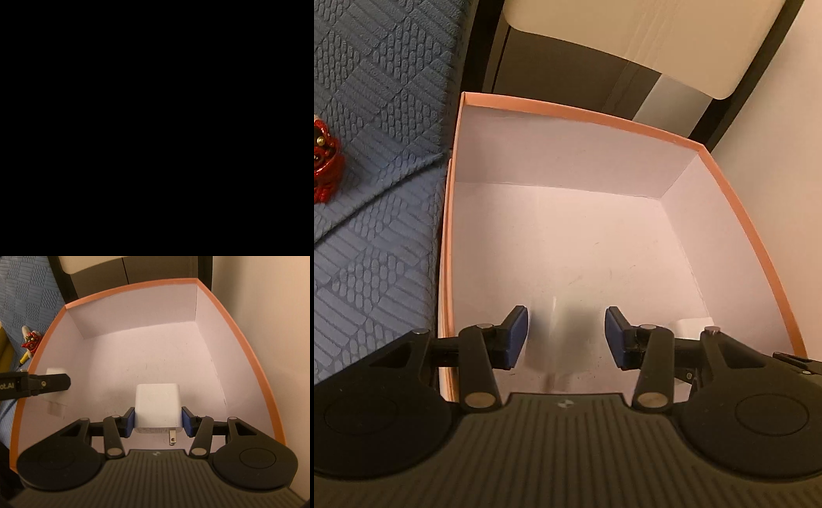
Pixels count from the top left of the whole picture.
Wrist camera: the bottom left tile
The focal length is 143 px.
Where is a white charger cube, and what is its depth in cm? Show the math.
Position in the image: (158, 405)
Opposite edges: (135, 407), (181, 407)
Size in pixels = 181 - 135 = 46 px
Physical size ≈ 4.2 cm
Depth = focal length · physical size / size in pixels = 143 · 4.2 / 46 = 13.1 cm
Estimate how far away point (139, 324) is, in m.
0.29
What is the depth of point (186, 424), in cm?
10.7
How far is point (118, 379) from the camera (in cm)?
24.3
